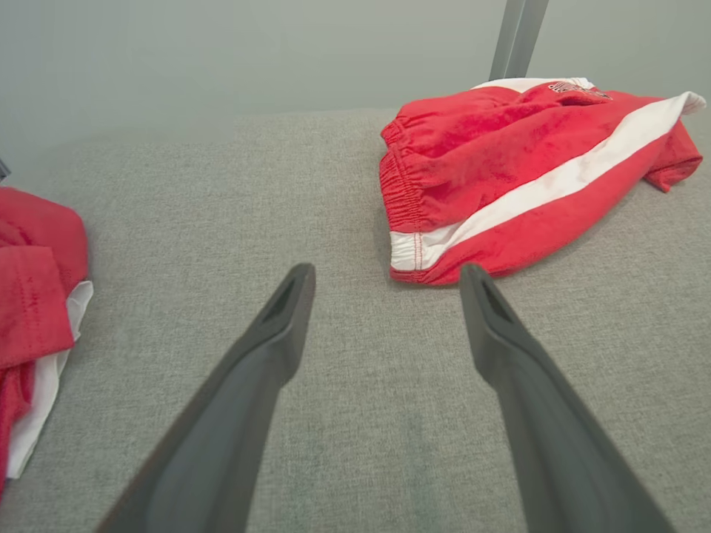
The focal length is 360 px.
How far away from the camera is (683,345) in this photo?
195 mm

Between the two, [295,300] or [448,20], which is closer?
[295,300]

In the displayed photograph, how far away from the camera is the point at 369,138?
338mm

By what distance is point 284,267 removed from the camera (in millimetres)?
238

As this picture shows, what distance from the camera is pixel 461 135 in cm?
23.0

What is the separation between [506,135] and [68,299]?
29.0cm

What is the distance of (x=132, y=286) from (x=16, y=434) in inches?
3.67

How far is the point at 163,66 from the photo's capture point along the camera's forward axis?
608 mm

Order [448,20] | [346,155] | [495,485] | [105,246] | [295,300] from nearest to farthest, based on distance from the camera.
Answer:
1. [295,300]
2. [495,485]
3. [105,246]
4. [346,155]
5. [448,20]

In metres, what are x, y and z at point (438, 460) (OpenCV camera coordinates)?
(0.039, 0.091, 0.169)

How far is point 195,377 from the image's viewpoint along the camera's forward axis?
0.642 ft

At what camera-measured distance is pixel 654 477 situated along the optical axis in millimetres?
160

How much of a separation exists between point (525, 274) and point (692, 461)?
0.123 m

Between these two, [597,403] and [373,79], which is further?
[373,79]

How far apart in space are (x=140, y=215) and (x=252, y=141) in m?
0.121

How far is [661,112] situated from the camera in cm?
25.0

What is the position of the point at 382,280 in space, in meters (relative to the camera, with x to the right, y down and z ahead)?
(0.018, 0.009, 0.228)

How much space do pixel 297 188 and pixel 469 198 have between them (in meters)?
0.134

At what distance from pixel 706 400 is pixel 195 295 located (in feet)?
0.965

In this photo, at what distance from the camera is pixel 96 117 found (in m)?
0.662

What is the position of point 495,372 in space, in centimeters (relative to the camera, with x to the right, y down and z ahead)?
(3.1, 2.4, 8.0)

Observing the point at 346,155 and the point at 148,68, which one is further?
the point at 148,68

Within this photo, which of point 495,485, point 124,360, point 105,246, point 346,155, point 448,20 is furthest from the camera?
point 448,20
